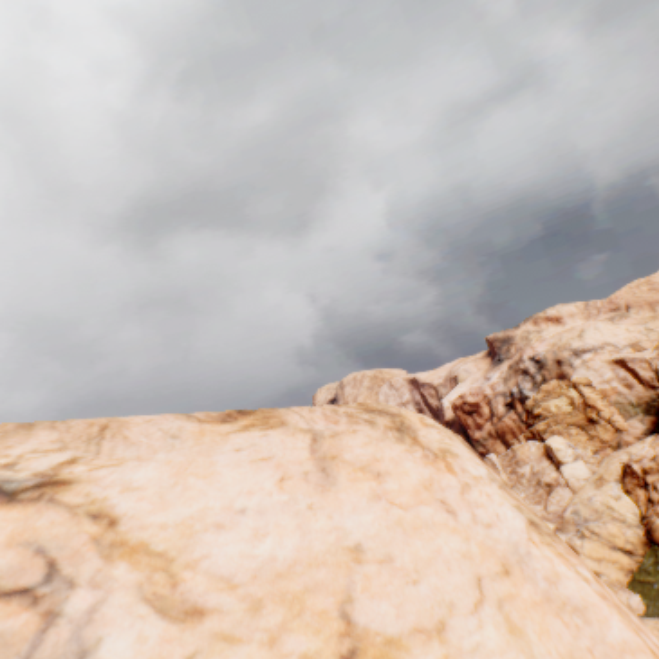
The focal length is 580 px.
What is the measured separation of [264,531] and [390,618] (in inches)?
54.7

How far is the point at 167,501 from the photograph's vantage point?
5903 mm

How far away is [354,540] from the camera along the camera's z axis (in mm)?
6155

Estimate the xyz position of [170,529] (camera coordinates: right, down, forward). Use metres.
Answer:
(-1.50, 1.85, 5.56)

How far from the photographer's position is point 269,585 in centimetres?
535

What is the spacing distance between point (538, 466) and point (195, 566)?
46191mm

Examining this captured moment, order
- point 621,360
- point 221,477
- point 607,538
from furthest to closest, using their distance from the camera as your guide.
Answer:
1. point 621,360
2. point 607,538
3. point 221,477

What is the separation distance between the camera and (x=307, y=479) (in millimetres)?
6894

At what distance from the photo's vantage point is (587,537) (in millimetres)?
37896

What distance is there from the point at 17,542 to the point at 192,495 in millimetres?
1622

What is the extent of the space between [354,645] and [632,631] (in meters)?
3.01

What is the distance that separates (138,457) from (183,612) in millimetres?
1949

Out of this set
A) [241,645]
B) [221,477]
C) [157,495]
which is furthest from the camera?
[221,477]

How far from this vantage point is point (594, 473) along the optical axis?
44.3 meters

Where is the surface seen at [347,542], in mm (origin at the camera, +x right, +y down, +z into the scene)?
(158, 2119, 6101)

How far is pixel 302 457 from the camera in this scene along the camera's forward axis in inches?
286

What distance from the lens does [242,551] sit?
5578 millimetres

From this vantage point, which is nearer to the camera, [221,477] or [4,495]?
[4,495]

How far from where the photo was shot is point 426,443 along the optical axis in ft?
27.8

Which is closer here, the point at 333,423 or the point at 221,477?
the point at 221,477

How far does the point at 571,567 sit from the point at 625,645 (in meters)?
1.00

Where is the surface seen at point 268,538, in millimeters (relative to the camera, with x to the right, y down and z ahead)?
(-616, 2002, 5823)

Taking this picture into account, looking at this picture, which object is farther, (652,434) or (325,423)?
(652,434)
